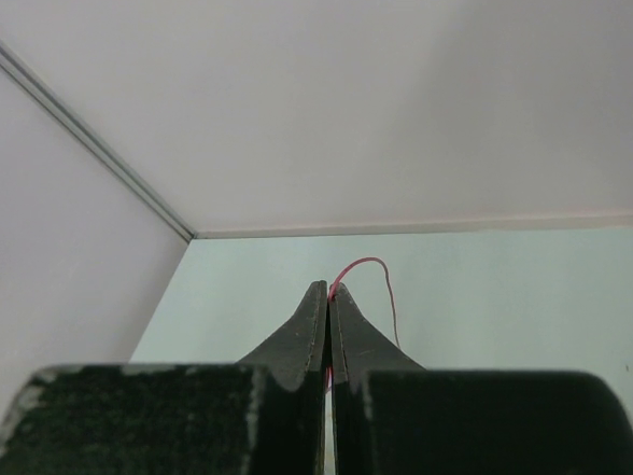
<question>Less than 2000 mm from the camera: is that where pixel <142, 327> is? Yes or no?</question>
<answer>Yes</answer>
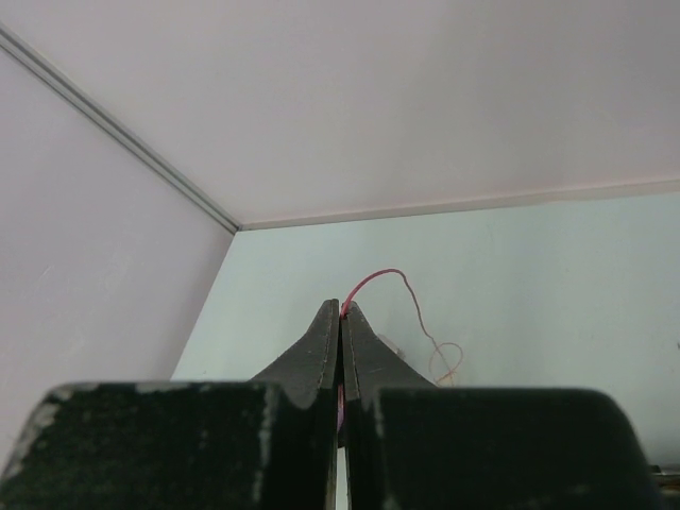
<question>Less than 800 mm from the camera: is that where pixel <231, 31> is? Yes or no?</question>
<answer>Yes</answer>
